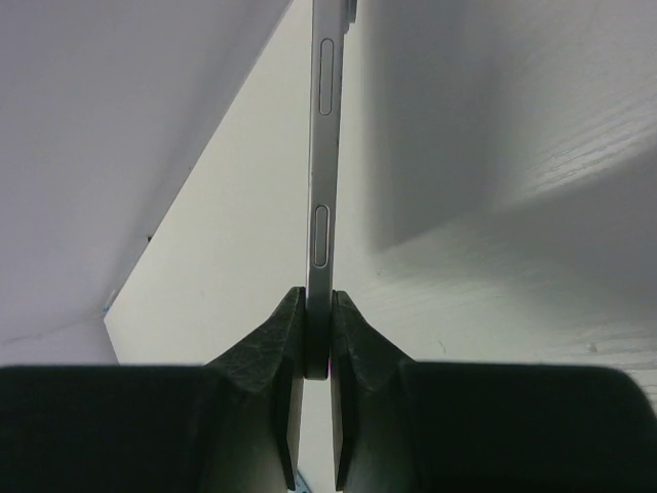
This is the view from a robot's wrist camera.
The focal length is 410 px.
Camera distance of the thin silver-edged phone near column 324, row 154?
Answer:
107 millimetres
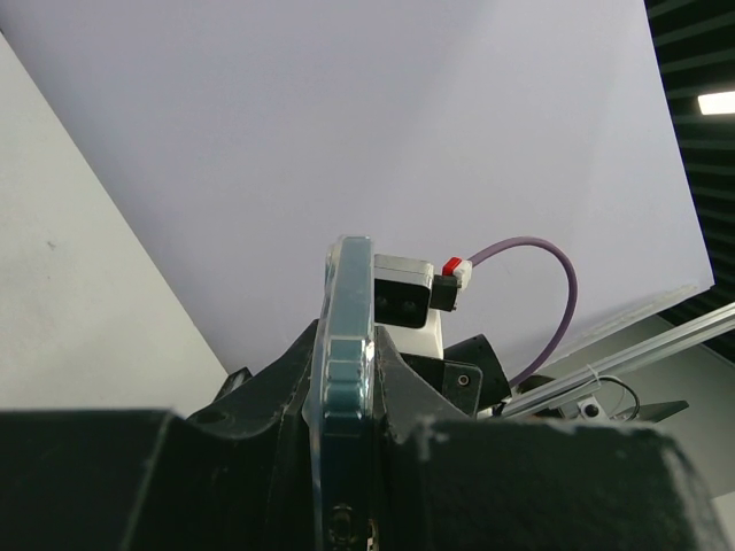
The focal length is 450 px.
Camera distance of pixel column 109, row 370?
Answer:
558 millimetres
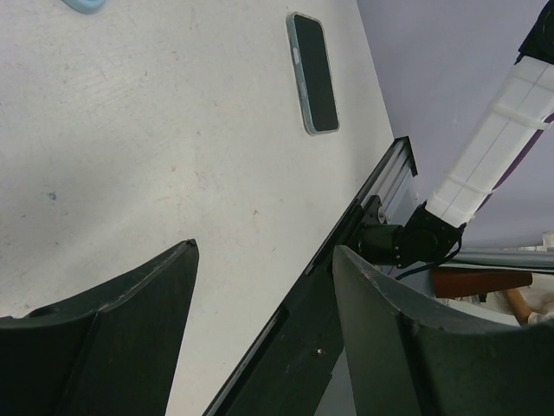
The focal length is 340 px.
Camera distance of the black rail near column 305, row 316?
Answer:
420 millimetres
